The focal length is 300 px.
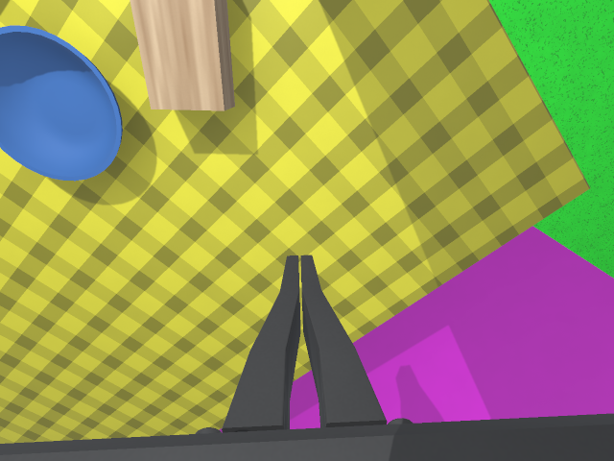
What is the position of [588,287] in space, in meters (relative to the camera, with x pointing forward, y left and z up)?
(0.380, -0.351, -0.071)

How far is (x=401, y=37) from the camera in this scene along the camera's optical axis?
197 millimetres

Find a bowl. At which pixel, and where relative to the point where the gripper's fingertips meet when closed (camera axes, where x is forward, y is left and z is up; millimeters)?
(55, 107), offset (85, 171, 104)

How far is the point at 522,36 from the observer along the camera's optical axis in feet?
3.254

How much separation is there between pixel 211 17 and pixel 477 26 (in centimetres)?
16.4

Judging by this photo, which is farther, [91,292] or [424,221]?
[91,292]

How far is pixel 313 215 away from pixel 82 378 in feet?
1.059

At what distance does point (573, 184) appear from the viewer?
0.242m

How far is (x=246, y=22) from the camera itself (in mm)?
193

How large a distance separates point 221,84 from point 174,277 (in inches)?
7.00

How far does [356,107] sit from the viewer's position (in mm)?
215

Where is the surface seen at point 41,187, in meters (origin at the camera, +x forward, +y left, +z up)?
(0.240, 0.209, 0.034)

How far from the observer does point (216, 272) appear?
0.277 metres

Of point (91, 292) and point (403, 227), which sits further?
point (91, 292)

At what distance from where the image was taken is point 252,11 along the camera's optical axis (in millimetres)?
190

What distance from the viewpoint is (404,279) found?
282mm

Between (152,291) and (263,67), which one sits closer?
(263,67)

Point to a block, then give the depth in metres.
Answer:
(185, 53), 0.172 metres

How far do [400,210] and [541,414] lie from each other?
0.290m
